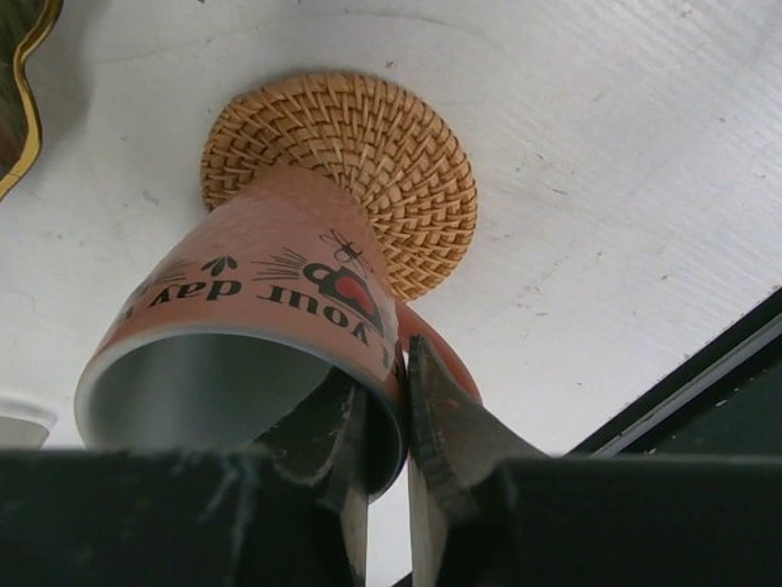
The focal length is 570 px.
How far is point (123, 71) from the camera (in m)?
0.187
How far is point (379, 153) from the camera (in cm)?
19.4
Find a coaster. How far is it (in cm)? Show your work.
Pixel: (343, 122)
Edges: (224, 110), (473, 227)
Apparent size = √((473 - 224)² + (227 - 110)²) = 275 px
Physical size ≈ 9.6 cm
Distance from the camera = focal length × physical size / apparent size = 570 × 9.6 / 275 = 19.9 cm
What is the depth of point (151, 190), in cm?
21.4
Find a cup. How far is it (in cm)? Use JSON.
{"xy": [262, 306], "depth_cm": 10.5}
